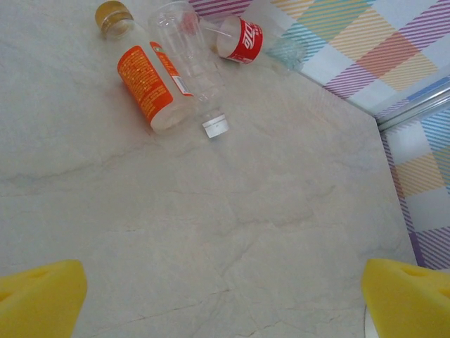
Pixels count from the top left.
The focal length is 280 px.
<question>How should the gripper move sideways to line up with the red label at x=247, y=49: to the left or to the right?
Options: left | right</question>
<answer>right</answer>
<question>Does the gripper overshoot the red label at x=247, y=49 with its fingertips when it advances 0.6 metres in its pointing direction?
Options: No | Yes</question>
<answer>Yes</answer>
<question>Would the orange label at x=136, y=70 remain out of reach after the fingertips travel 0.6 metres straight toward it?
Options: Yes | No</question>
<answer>No</answer>
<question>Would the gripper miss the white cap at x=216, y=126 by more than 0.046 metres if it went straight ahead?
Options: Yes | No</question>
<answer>No</answer>
